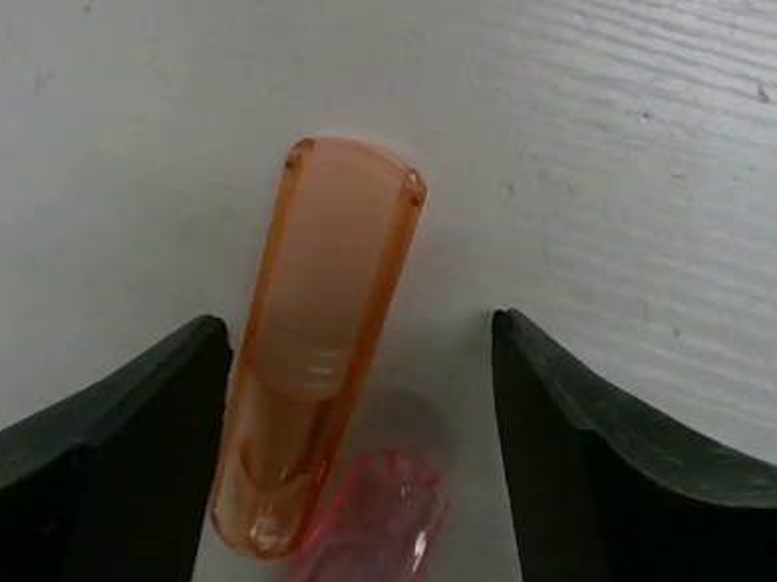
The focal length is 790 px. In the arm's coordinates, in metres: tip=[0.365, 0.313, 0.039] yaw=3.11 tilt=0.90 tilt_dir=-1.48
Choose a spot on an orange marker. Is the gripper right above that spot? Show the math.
Orange marker: pixel (350, 201)
Spot straight below the gripper: (359, 329)
Offset right in the picture ≈ 0.000 m
Offset up in the picture ≈ 0.024 m
Picture right, in the arm's axes = (cos(yaw), sin(yaw)) = (cos(3.11), sin(3.11)) = (-1.000, 0.032)
Picture up, in the arm's axes = (-sin(yaw), cos(yaw)) = (-0.032, -1.000)
Move = offset right × picture right + offset up × picture up = 0.000 × (-1.000, 0.032) + 0.024 × (-0.032, -1.000) = (-0.001, -0.024) m
Goal = tip + move = (0.365, 0.313) + (-0.001, -0.024) = (0.364, 0.289) m
Distance to move = √((-0.001)² + (-0.024)²) = 0.024 m
Lined up (within 0.02 m)? 0.024 ≥ 0.02, so no
